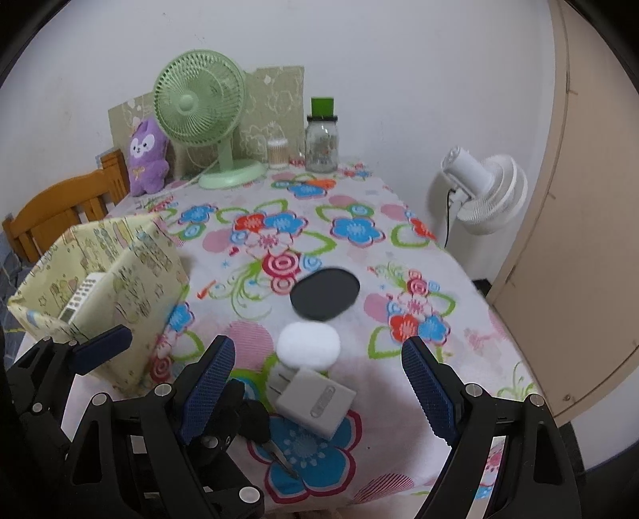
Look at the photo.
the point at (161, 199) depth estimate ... 47.9 centimeters
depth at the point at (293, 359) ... 18.7 centimeters
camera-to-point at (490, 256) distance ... 104.4 centimeters
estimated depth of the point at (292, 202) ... 42.9 centimeters
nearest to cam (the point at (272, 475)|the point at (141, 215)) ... the point at (272, 475)
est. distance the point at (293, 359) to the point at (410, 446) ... 11.7 centimeters
